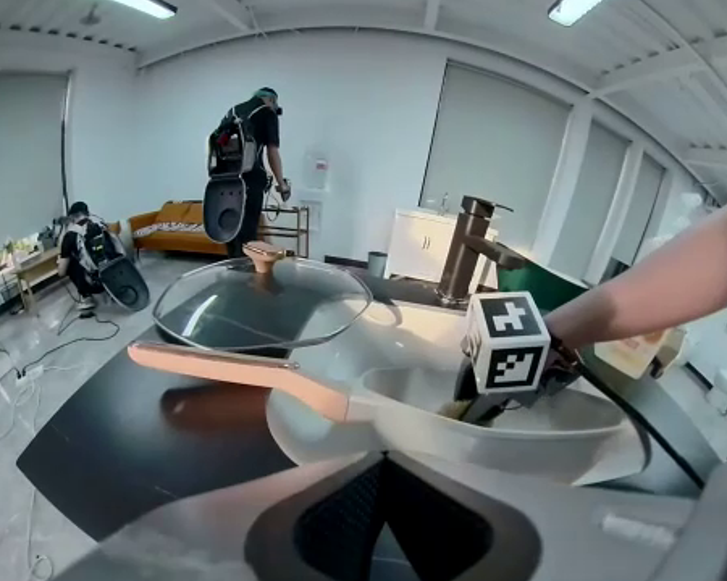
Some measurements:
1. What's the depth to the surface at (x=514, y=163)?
~91.6 inches
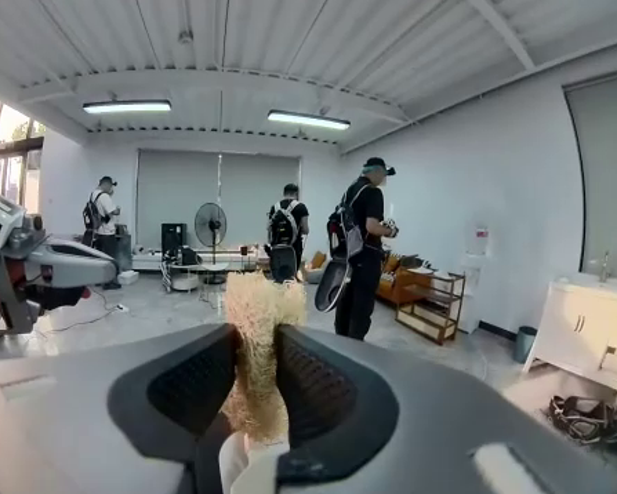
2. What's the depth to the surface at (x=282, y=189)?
~160.4 inches
